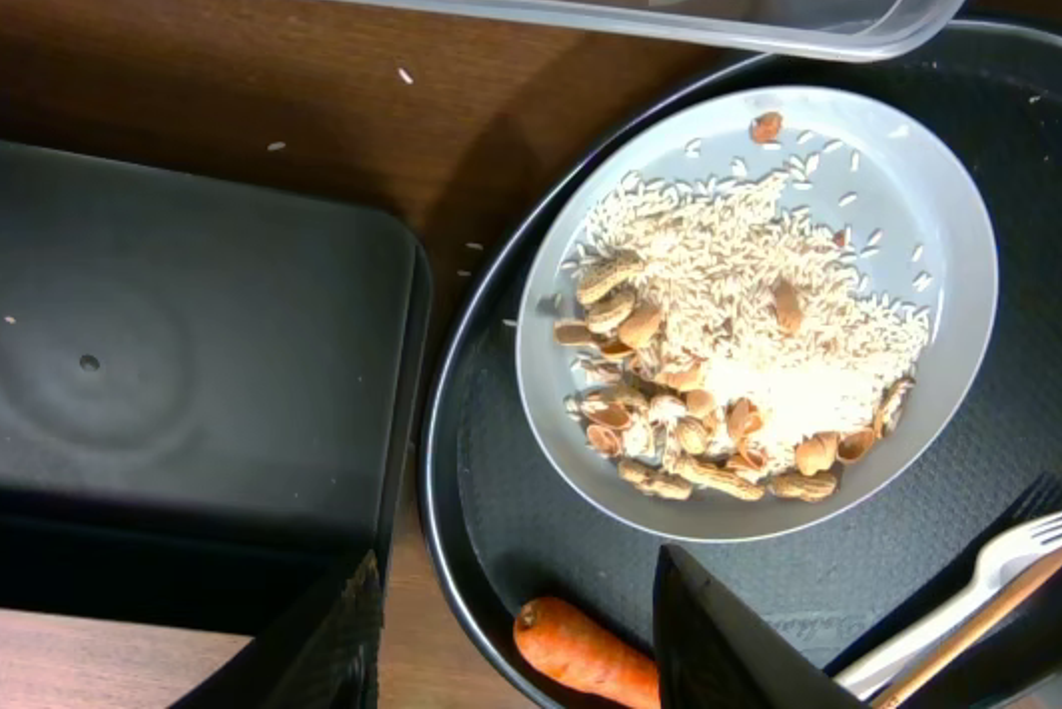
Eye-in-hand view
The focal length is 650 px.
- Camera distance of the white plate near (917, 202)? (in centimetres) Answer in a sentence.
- Along the camera's viewing axis, the white plate near (917, 202) is 24.4 centimetres out.
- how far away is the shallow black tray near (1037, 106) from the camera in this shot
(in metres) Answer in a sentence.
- The shallow black tray near (1037, 106) is at a depth of 0.241 metres.
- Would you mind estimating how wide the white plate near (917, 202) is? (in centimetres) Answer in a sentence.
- The white plate near (917, 202) has a width of 18.5 centimetres.
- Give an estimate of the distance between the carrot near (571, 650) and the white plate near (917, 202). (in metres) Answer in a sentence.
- distance from the carrot near (571, 650) to the white plate near (917, 202) is roughly 0.238 metres
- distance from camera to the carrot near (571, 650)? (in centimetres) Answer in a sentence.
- The range from the camera to the carrot near (571, 650) is 29.7 centimetres.
